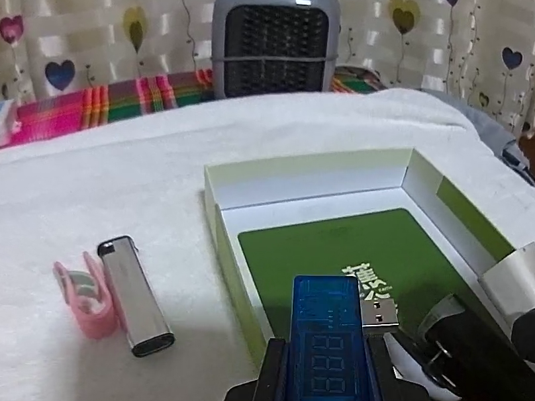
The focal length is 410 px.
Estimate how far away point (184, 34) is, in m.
0.525
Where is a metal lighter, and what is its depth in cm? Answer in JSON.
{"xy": [133, 298], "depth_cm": 18.8}
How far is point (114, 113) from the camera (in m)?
0.375
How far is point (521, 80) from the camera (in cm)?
77.5
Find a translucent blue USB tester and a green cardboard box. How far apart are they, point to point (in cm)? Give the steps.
Translucent blue USB tester: at (327, 351), depth ≈ 10.9 cm
Green cardboard box: at (310, 171), depth ≈ 25.5 cm
Gap across the image ≈ 7.6 cm
Depth gap = 25.5 − 10.9 = 14.6 cm
Distance = √(gap across the image² + depth gap²) = √(7.6² + 14.6²) = 16.5 cm
